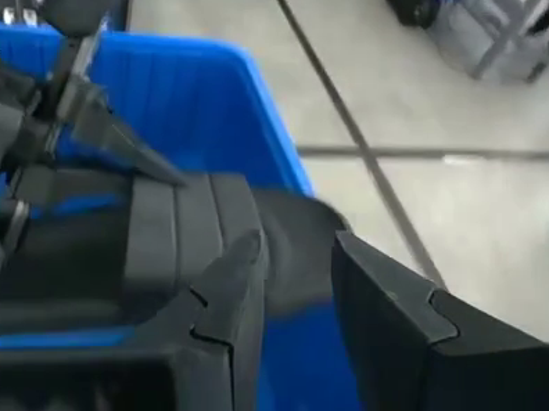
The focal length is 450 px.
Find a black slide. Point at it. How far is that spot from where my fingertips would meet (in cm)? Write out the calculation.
Where the fingertips would meet: pixel (309, 247), depth: about 10.9 cm
Black slide: pixel (96, 270), depth: about 26.1 cm
Ahead = object depth - fingertip depth = 26.1 - 10.9 = 15.2 cm
Right of the fingertips: about -10.9 cm
Down from the fingertips: about 3.9 cm
Distance = sqrt(ahead^2 + right^2 + down^2) = sqrt(15.2^2 + (-10.9)^2 + 3.9^2) = 19.1 cm
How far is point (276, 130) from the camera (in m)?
0.51
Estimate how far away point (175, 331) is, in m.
0.06
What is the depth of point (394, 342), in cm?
6.7
